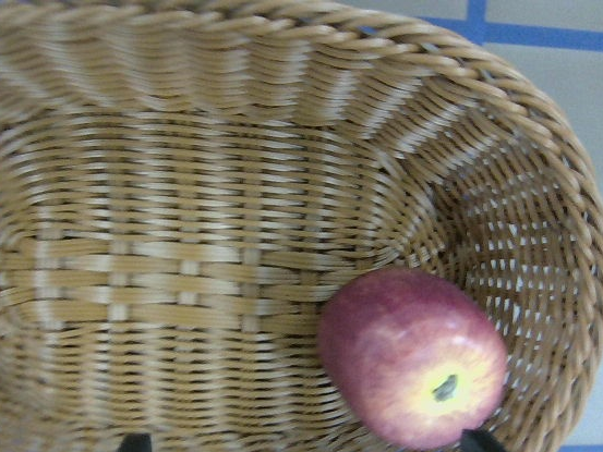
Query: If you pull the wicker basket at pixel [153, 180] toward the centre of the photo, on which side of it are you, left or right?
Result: right
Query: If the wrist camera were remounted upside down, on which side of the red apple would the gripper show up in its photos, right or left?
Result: right
